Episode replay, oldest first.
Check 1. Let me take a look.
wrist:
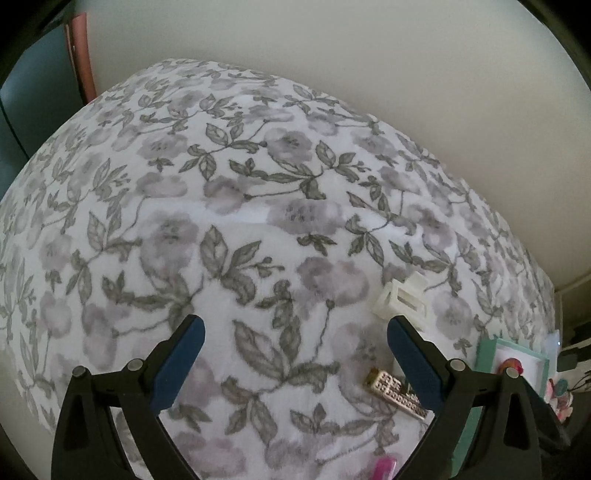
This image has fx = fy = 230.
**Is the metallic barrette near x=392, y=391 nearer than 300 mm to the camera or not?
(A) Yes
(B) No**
A

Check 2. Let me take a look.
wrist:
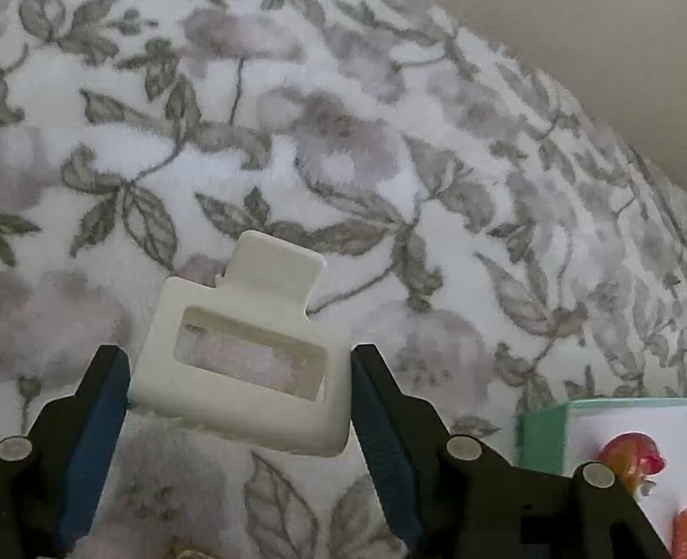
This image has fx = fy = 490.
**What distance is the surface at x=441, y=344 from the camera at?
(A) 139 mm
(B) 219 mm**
B

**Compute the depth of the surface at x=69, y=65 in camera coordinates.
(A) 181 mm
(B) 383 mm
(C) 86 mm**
A

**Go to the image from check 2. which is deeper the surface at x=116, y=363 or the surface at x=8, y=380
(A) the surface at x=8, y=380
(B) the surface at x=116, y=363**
A

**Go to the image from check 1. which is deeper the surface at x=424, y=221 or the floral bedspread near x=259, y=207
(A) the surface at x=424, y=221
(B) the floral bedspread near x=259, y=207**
A

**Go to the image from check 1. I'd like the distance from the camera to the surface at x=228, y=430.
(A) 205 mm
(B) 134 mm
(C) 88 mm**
B

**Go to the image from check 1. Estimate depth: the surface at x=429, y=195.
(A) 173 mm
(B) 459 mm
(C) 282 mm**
C

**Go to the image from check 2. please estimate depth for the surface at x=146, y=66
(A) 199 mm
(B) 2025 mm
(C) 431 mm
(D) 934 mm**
A

